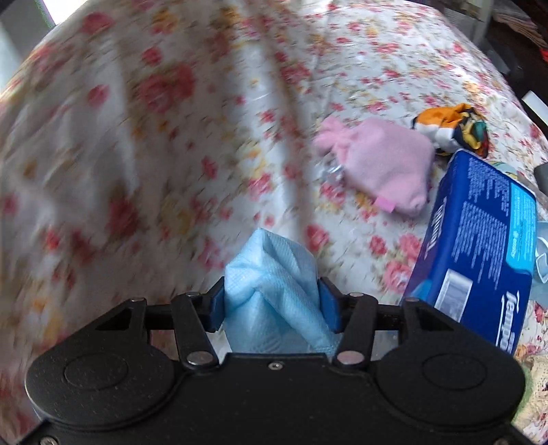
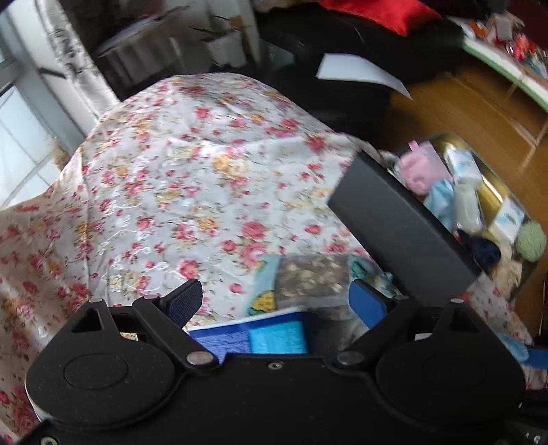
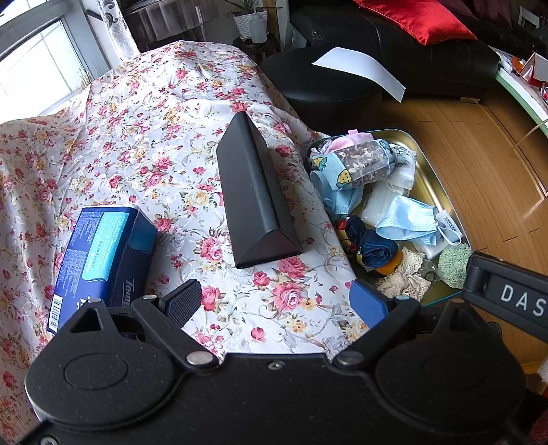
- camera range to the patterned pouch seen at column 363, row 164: 30.4 cm.
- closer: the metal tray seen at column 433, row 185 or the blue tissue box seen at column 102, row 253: The blue tissue box.
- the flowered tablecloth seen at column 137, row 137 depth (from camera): 36.1 cm.
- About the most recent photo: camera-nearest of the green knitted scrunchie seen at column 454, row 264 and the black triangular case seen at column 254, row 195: The black triangular case.
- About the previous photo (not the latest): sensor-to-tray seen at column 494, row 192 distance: 32.3 cm.
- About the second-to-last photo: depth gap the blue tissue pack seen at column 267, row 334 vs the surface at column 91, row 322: 8.9 cm.
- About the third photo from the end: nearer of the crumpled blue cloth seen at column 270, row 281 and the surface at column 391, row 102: The crumpled blue cloth seen at column 270, row 281.
